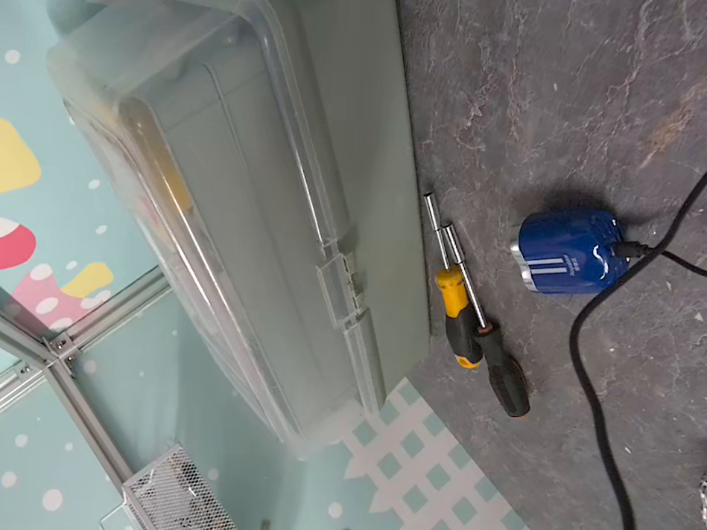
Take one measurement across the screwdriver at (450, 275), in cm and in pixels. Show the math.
Actual size ≈ 14.4 cm
Edges: (440, 223), (469, 368)
Size in the image = √((469 − 440)² + (368 − 223)²) = 148 px
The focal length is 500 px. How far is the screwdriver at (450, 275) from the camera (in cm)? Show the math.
Depth = focal length × actual size ÷ size in the image = 500 × 14.4 ÷ 148 = 48.6 cm
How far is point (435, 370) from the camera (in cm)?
65.6
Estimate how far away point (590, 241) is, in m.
0.310
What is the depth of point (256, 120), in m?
0.330
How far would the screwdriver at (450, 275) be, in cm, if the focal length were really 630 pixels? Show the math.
Depth = focal length × actual size ÷ size in the image = 630 × 14.4 ÷ 148 = 61.3 cm
